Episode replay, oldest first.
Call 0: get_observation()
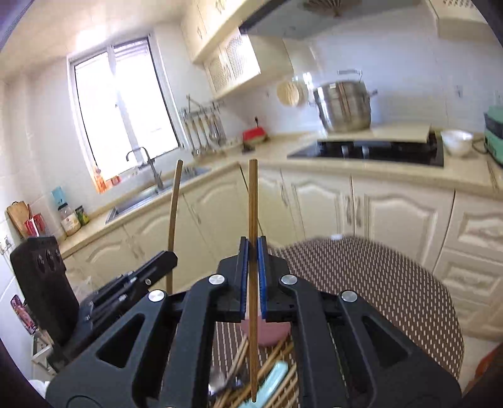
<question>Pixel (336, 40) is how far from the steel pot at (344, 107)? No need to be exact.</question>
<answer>563 millimeters</answer>
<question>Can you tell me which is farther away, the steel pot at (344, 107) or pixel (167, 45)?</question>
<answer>Pixel (167, 45)</answer>
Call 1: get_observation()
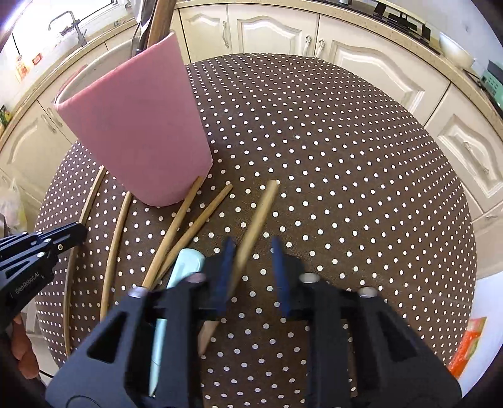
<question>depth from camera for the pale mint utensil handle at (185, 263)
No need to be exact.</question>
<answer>129 millimeters</answer>
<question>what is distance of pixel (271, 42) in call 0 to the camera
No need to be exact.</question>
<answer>1077 millimeters</answer>
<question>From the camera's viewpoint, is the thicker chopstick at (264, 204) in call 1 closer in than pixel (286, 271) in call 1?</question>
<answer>No</answer>
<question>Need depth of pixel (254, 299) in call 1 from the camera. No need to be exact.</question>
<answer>127 millimeters</answer>
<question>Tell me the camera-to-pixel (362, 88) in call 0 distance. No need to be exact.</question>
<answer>717 millimeters</answer>
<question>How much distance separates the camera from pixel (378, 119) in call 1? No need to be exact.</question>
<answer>203 millimeters</answer>
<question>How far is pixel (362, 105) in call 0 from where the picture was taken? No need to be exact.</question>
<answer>744 millimeters</answer>
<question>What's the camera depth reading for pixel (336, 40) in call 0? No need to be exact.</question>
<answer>827 millimeters</answer>
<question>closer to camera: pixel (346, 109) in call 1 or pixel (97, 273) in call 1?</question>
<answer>Pixel (97, 273) in call 1</answer>
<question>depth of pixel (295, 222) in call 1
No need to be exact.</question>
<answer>154 millimeters</answer>
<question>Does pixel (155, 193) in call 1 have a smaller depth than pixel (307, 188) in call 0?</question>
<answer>Yes</answer>
